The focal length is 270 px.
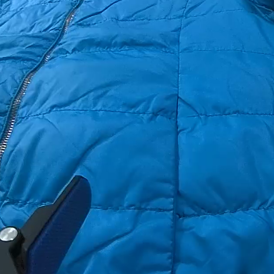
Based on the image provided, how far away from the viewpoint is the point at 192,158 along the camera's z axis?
0.162 meters

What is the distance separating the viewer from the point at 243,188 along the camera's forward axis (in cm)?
14.8

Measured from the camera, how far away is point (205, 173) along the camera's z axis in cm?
15.6

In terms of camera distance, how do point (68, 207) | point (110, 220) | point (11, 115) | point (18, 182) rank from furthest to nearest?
point (11, 115) > point (18, 182) > point (110, 220) > point (68, 207)

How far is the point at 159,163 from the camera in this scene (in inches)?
6.40

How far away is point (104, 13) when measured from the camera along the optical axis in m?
0.275

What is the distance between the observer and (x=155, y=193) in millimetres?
154

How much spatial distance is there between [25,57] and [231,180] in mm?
222

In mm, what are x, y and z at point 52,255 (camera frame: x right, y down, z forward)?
(-30, 40, 82)

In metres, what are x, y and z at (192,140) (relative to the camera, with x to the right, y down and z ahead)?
(0.035, 0.002, 0.168)

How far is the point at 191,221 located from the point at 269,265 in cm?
5.2

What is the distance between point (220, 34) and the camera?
0.730 ft

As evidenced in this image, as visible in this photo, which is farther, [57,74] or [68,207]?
[57,74]

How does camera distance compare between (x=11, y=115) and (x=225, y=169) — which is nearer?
(x=225, y=169)

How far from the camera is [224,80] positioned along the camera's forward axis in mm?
191

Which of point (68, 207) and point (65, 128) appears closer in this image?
point (68, 207)

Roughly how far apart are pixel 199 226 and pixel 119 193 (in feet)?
0.160

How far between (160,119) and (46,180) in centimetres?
8.7

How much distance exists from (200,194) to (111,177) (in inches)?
2.09

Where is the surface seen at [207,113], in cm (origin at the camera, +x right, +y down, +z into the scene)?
(4.7, -1.6, 17.7)

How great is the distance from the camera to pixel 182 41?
0.224 metres

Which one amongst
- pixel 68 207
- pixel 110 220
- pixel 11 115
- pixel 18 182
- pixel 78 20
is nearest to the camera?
pixel 68 207

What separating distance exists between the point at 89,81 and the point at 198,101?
0.084 metres
